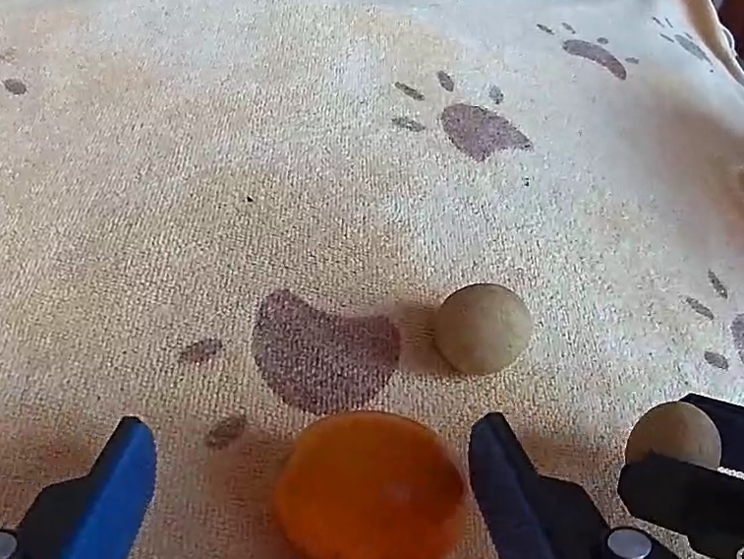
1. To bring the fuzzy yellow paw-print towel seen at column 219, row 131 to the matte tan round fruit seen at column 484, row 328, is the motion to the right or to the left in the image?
right
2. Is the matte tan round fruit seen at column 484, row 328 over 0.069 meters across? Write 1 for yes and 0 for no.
0
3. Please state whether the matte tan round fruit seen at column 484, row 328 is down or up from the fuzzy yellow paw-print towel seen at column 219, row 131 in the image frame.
down
